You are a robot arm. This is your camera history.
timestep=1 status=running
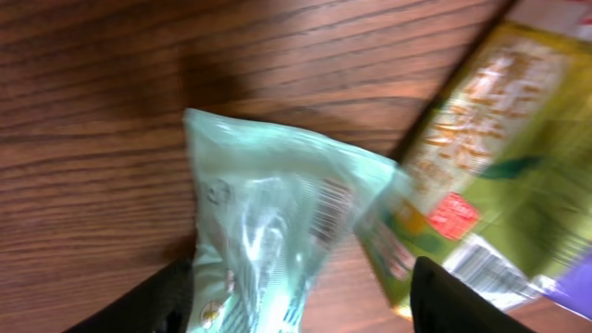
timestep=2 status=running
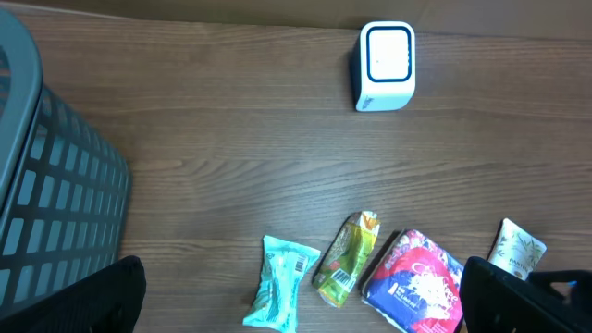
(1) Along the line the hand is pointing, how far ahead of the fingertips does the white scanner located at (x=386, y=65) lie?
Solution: 0.420 m along the approach axis.
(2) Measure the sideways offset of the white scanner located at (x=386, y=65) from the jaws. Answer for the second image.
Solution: Best guess: 0.138 m to the right.
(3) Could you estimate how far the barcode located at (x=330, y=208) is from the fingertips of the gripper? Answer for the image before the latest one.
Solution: It's 0.047 m.
